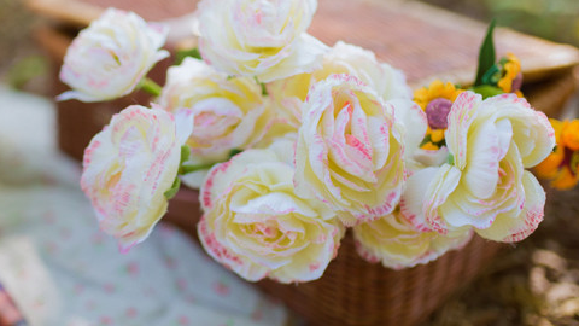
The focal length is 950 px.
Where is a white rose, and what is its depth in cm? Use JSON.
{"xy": [485, 170], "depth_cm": 50.3}
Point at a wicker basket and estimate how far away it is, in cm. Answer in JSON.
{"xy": [345, 18], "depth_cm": 78.8}
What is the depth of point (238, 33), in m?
0.552
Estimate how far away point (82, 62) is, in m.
0.599
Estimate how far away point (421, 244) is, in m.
0.557
